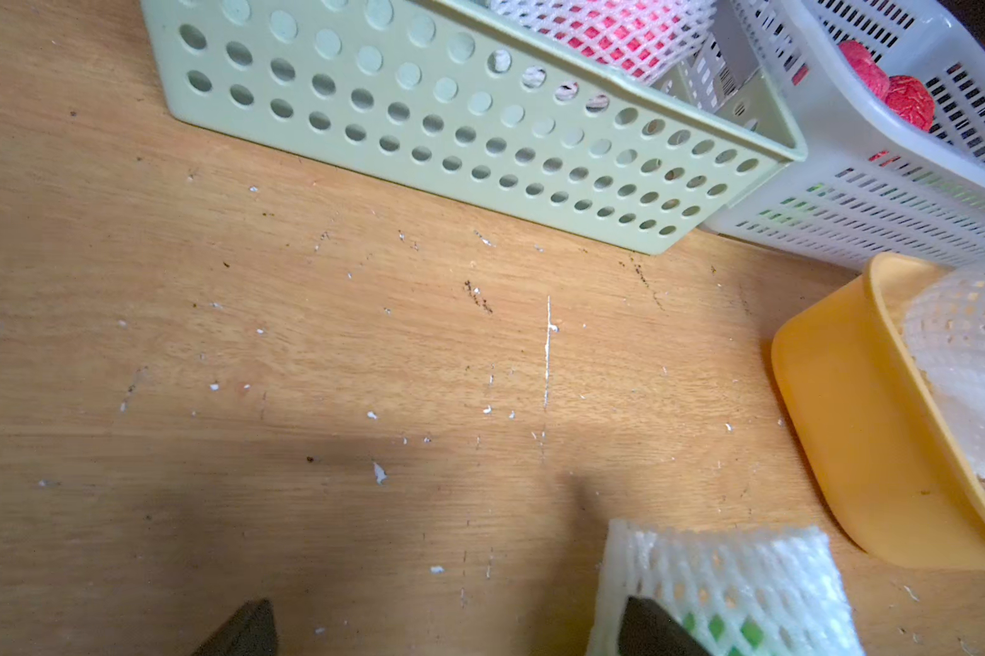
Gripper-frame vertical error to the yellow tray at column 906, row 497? The up/down offset of the yellow tray at column 906, row 497 from the tool axis, in gripper coordinates, is 0.05 m down.
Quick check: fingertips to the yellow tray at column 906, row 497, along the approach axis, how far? The yellow tray at column 906, row 497 lies ahead of the gripper tips, along the gripper axis, by 0.09 m.
